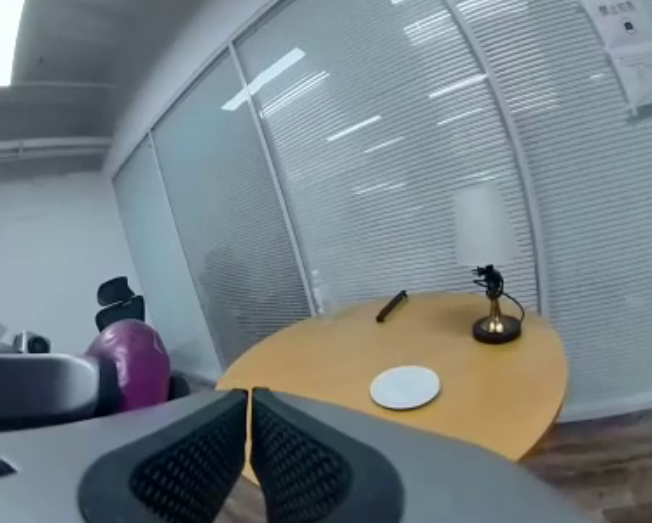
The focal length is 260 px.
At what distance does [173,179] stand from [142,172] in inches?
21.09

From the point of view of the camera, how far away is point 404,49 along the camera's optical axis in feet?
3.21

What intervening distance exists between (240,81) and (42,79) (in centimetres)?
251.8

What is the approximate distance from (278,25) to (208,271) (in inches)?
65.11

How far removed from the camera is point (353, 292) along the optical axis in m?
1.36

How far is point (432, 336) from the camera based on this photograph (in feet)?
2.57

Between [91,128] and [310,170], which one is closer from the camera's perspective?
[310,170]

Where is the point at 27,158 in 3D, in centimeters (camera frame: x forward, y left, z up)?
(140.9, 276.1, 104.3)

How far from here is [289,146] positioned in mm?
1312

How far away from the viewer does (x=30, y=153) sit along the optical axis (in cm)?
138.4

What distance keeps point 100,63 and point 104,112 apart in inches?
22.12

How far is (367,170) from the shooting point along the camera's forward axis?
46.70 inches

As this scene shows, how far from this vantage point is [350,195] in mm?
1251

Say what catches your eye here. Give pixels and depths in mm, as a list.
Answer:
- eggplant [133, 364]: 94 mm
- round wooden table [465, 368]: 592 mm

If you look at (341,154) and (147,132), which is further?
(147,132)

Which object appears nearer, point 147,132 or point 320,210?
point 320,210

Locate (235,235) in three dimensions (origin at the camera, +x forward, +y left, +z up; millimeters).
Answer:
(1612, 572, 170)

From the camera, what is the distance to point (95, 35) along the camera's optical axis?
141.9cm
